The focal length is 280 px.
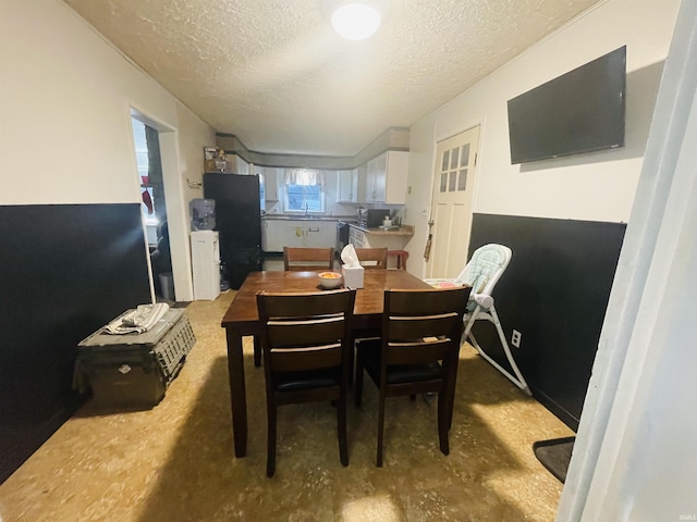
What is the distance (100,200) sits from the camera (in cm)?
190

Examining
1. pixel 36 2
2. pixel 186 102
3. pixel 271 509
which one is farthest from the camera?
pixel 186 102

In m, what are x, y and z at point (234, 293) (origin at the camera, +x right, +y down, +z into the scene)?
(-1.60, 0.45, 3.88)

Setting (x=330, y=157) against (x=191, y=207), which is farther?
(x=330, y=157)

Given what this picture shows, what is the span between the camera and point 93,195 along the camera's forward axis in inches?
72.1

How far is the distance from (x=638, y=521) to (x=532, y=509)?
3.45 ft

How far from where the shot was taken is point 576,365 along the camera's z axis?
1.63 m

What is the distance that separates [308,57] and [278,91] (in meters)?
0.79

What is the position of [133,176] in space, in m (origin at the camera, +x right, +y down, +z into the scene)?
(-1.77, -0.69, 2.27)

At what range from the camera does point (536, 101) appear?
5.69 feet

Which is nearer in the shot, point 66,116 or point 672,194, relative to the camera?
point 672,194

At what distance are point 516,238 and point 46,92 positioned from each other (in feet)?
9.93

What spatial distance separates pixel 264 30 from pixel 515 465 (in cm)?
291

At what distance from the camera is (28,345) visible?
4.50 feet

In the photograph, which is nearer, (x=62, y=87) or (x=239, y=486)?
(x=239, y=486)

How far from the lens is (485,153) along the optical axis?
94.1 inches

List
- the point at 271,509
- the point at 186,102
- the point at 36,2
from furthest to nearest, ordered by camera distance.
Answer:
the point at 186,102
the point at 36,2
the point at 271,509

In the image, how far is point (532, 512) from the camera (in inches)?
46.6

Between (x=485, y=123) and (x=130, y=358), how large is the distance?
3134 mm

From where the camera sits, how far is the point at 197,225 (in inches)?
138

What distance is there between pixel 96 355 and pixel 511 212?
292cm

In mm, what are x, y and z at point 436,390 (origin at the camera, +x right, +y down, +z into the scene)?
(443, 657, 1396)

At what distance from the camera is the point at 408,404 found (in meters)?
1.82
